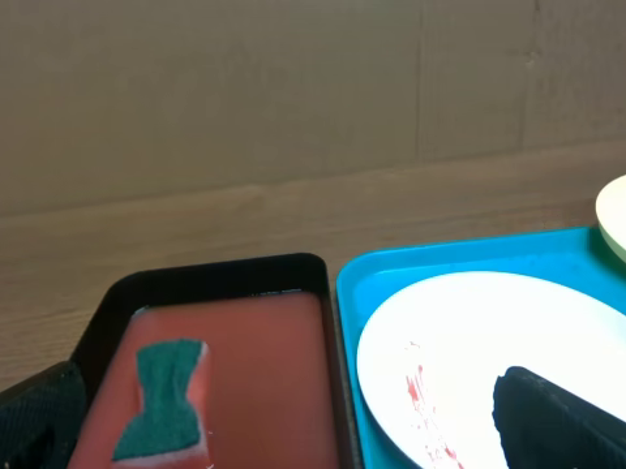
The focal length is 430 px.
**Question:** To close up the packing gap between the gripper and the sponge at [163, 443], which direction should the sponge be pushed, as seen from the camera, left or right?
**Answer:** right

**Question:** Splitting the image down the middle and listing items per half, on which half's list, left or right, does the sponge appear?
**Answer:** left

